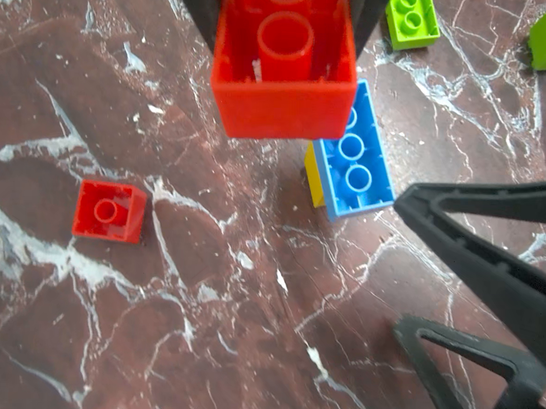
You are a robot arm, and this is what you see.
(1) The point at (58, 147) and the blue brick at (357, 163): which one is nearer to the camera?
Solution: The blue brick at (357, 163)
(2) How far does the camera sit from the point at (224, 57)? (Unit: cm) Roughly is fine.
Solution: 8 cm
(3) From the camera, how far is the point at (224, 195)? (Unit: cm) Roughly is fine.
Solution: 22 cm
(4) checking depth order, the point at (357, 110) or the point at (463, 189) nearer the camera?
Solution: The point at (463, 189)
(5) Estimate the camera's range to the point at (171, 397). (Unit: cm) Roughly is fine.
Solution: 19 cm
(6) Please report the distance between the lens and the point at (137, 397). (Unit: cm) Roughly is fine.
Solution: 19 cm
